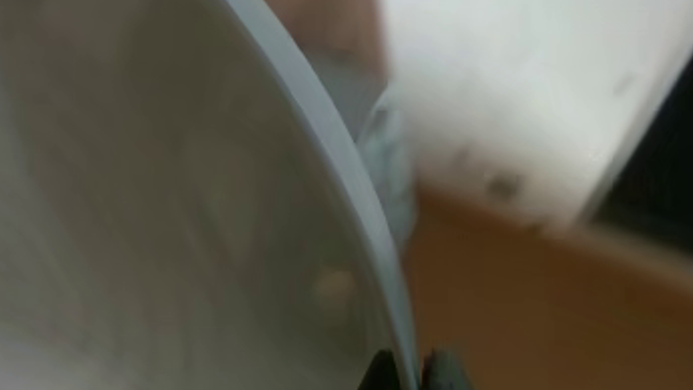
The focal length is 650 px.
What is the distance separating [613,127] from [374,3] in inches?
13.82

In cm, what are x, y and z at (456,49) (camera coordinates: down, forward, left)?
(-19.0, 83.4, -14.5)

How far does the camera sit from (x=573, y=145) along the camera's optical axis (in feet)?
2.934

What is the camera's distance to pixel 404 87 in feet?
3.219

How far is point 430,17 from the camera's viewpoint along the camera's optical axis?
0.802 m

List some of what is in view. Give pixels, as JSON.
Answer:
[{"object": "plate", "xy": [17, 191]}]

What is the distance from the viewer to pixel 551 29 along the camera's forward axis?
712mm

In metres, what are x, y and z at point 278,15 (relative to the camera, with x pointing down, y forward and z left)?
(-0.170, 0.618, 0.063)

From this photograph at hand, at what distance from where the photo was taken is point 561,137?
889mm

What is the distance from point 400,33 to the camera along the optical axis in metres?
0.864

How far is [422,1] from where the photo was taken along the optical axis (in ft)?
2.564

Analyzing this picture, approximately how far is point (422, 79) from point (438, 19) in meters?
0.146

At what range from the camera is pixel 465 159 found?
1.079 metres
